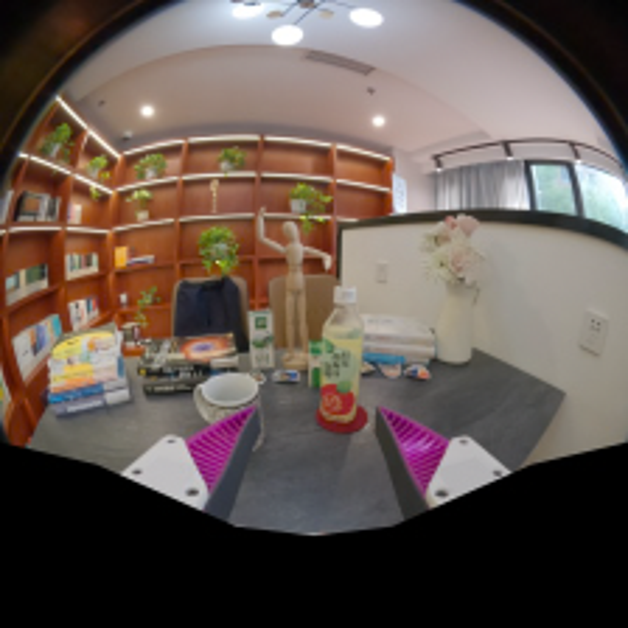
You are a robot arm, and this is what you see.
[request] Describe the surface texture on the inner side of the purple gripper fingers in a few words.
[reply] parallel raised ridges
[request] Say which is nearer to the lens: the grey tabletop @ [323, 463] or the spot at [124, 323]. Reply in plain English.
[reply] The grey tabletop @ [323, 463], it seems.
[request] How far do you reckon the spot at [435, 332] is from the spot at [124, 323]? Reply in plain English.
[reply] I'd say 2.88 m.
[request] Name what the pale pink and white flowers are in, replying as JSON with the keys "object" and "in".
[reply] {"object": "flowers", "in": "white vase"}
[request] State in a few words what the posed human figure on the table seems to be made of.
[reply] light-coloured wood
